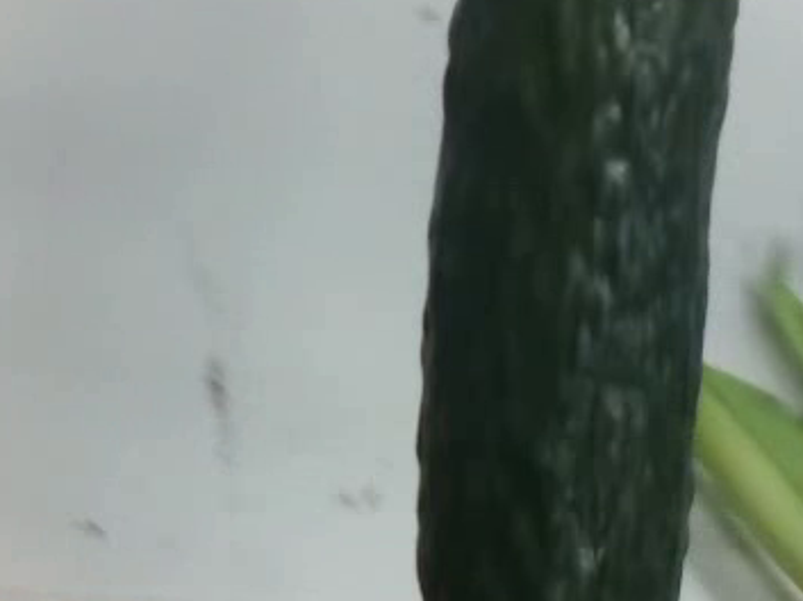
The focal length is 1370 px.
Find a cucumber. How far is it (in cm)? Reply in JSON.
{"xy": [599, 1], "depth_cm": 13.4}
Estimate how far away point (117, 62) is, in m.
0.50
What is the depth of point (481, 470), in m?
0.14
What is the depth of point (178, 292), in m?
0.46
